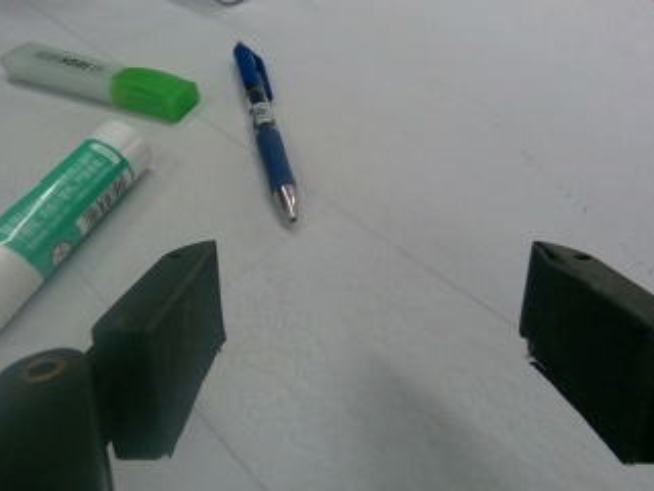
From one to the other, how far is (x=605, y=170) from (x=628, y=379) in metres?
0.166

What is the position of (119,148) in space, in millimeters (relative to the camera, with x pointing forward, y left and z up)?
(184, 86, 40)

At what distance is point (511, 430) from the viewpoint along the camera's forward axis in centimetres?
13.3

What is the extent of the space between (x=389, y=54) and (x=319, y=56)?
42mm

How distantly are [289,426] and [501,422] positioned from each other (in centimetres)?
6.5

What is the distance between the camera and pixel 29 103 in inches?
9.66

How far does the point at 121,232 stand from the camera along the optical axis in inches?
7.27

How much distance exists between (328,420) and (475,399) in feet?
0.153

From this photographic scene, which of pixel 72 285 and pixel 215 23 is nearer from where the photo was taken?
pixel 72 285

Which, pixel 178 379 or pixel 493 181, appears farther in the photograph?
pixel 493 181

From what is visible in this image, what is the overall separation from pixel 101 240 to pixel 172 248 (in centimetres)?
3.1

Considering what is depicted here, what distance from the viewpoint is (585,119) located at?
227 mm

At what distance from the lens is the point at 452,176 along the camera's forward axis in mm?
202

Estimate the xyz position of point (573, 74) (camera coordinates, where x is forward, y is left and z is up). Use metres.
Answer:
(0.254, -0.143, 0.099)

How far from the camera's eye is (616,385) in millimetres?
72

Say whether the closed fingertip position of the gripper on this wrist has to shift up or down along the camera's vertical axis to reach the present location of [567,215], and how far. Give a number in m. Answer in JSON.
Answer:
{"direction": "up", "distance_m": 0.019}

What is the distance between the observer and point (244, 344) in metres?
0.152

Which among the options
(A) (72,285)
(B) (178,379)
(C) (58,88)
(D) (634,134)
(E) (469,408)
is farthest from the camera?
(C) (58,88)

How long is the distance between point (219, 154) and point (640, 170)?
197 mm

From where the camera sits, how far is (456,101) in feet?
0.782

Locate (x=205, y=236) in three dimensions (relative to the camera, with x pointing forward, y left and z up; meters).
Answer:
(0.182, 0.050, 0.004)

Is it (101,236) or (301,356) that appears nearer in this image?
(301,356)

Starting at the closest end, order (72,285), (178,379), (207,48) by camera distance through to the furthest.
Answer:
(178,379), (72,285), (207,48)

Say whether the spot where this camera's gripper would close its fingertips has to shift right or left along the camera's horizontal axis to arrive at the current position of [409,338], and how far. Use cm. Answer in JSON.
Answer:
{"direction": "right", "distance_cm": 1.8}

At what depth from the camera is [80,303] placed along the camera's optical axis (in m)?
0.163

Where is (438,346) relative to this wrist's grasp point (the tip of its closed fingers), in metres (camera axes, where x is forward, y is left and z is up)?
(0.038, -0.028, -0.028)

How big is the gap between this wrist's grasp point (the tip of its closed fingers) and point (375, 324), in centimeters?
4.9
